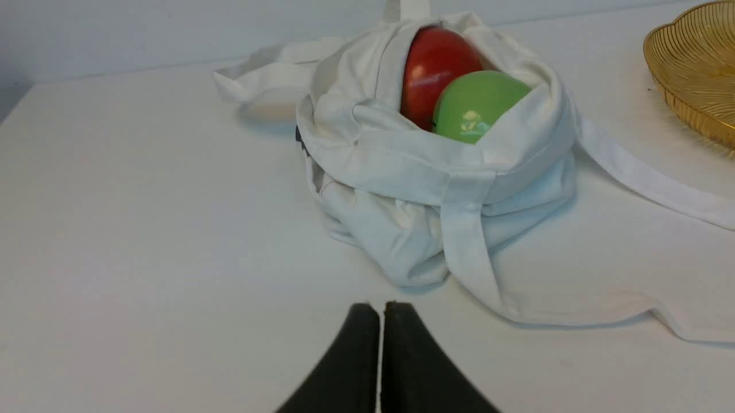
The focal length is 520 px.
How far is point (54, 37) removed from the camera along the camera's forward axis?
0.50 m

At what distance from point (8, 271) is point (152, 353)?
13.3cm

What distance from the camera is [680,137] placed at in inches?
14.55

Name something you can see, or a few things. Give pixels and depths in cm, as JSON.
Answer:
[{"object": "red fruit", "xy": [436, 63], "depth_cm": 35.1}, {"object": "bag", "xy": [402, 229], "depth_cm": 28.3}, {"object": "green fruit", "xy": [476, 105], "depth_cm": 30.5}]

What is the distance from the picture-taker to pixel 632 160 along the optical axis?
13.48 inches

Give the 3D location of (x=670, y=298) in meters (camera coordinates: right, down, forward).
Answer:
(0.158, 0.045, 0.275)

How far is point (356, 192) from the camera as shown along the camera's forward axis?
0.30 metres

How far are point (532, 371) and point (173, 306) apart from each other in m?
0.20

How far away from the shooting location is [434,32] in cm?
36.5

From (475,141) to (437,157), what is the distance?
0.116 ft

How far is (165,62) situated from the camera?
526 millimetres

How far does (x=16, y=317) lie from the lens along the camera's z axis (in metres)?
0.30

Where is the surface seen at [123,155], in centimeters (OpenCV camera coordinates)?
(-19.9, -4.7, 42.0)

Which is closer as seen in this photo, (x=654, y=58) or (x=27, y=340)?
(x=27, y=340)

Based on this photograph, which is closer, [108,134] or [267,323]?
[267,323]

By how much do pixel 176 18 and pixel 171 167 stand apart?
0.593 feet

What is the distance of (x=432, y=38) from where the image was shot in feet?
1.18
